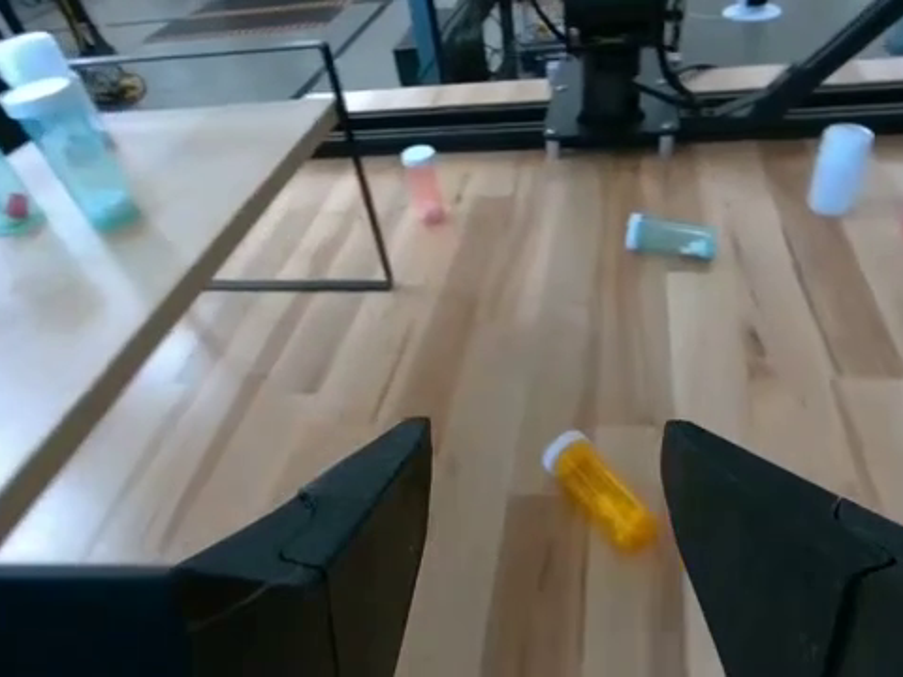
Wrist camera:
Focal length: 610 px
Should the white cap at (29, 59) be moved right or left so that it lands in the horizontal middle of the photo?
right

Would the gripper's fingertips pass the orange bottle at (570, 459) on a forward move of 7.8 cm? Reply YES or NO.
NO

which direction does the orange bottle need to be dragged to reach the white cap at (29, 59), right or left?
left

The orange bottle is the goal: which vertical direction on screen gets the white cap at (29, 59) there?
down

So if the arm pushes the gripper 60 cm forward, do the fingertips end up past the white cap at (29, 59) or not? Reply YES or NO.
YES

